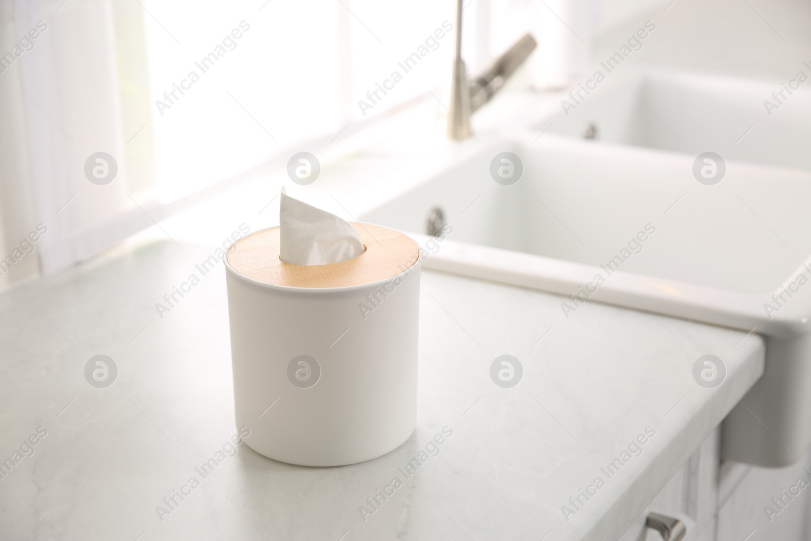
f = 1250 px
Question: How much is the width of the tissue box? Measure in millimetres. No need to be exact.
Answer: 116

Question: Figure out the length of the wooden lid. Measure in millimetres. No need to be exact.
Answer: 122

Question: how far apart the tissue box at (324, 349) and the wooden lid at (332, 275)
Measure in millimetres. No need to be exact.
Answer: 46

